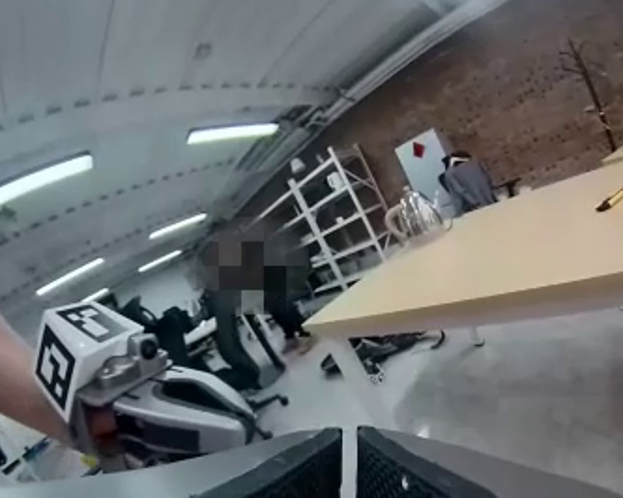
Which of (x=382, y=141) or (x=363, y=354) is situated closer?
(x=363, y=354)

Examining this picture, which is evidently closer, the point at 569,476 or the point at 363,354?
the point at 569,476

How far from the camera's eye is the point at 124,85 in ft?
6.455

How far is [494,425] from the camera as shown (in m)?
0.781

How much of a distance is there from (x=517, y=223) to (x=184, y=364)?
111.5cm

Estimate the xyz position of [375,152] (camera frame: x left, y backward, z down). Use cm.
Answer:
(-86.7, -388.9, -137.0)

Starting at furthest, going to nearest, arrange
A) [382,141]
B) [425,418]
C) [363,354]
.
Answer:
[382,141] > [363,354] > [425,418]

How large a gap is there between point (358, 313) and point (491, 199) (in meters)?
2.345

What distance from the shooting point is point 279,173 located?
5.174 meters

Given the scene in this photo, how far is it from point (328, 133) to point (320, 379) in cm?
363.5

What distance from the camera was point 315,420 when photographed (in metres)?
1.419

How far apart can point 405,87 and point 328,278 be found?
10.212 feet

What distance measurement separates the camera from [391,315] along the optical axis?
545 mm

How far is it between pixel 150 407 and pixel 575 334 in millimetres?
1567

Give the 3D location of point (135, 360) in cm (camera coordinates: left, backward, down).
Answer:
(14.3, -19.9, 8.4)

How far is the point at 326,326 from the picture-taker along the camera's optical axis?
71.6 centimetres

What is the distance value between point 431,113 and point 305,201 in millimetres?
2247

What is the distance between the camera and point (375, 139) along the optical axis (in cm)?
381.9

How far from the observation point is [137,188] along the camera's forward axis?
143.79 inches

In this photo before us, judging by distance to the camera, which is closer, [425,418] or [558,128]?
[425,418]

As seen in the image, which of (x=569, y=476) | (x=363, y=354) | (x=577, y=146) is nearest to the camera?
(x=569, y=476)

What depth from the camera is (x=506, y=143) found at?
2.675 m

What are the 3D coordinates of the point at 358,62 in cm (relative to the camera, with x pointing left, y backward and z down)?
(-54.0, -336.6, -240.4)
